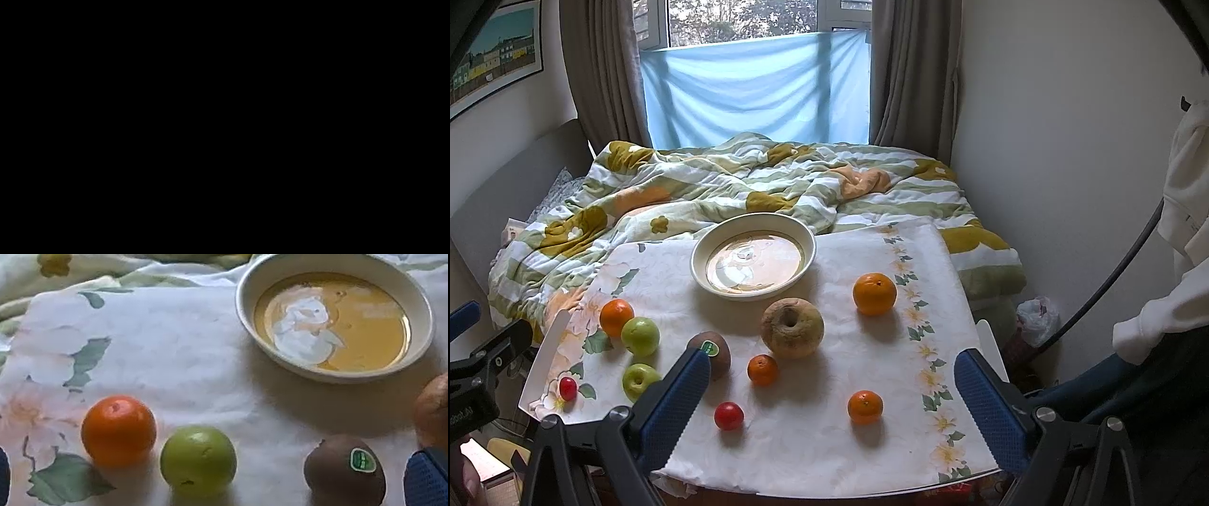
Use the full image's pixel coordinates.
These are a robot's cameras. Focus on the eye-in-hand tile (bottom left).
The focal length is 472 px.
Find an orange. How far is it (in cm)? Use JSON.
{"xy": [117, 431], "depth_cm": 33.2}
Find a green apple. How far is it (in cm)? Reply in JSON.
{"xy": [198, 460], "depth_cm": 30.5}
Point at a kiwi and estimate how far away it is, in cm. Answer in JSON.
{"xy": [345, 473], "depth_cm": 30.1}
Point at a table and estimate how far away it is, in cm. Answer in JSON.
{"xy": [182, 334], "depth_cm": 46.6}
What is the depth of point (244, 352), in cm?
44.5
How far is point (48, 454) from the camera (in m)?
0.36
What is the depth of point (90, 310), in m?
0.50
